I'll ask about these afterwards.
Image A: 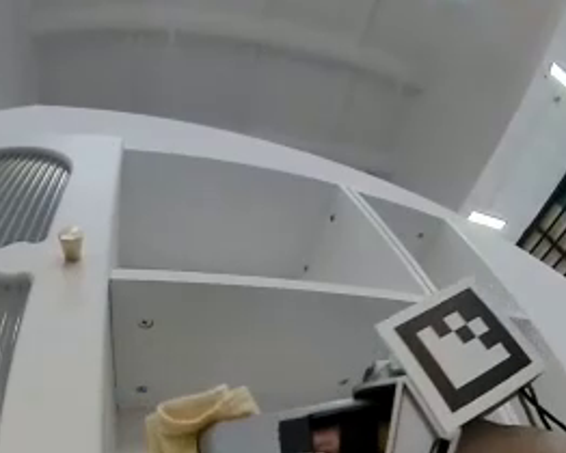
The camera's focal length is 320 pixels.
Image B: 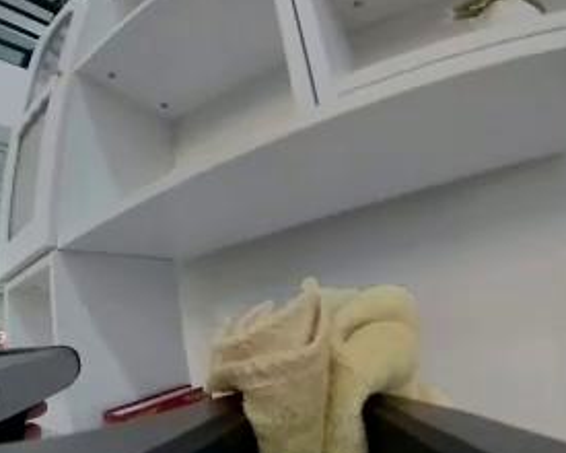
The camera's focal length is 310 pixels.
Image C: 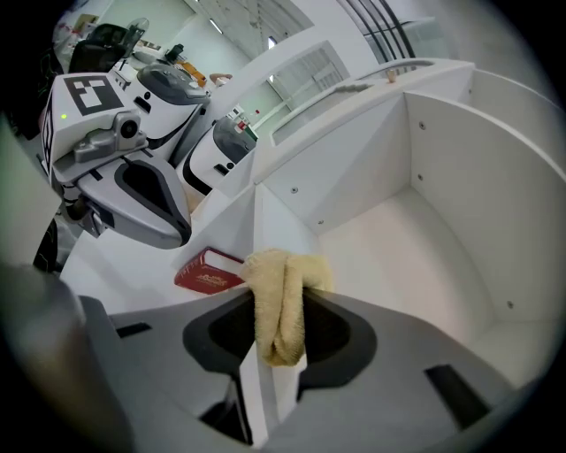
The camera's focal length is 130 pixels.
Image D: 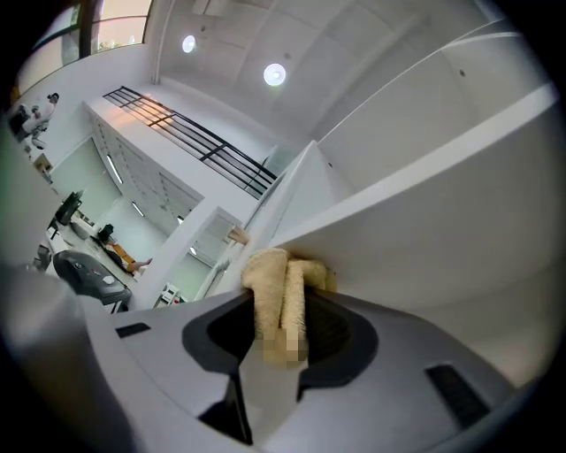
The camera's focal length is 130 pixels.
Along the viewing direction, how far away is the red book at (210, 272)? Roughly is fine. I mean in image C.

35 cm

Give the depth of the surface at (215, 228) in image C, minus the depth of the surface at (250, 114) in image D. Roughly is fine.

-265 cm

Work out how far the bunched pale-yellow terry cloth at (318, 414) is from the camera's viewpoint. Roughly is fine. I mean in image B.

9 cm

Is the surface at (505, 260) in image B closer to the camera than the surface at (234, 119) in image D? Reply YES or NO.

YES

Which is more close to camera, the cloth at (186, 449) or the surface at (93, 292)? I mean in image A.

the cloth at (186, 449)

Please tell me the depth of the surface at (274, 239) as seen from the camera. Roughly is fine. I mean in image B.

50 cm

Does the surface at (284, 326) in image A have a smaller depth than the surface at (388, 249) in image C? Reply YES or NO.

NO

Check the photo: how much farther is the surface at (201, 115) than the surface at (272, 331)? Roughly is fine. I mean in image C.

87 cm

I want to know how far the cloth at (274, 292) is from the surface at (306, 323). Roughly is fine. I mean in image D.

3 cm

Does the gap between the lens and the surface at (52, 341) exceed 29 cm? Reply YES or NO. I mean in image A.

NO

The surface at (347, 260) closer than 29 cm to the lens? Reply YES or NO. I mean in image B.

NO

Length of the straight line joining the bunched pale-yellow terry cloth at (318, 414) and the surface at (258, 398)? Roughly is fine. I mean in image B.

2 cm

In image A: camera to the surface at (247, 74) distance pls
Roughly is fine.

397 cm

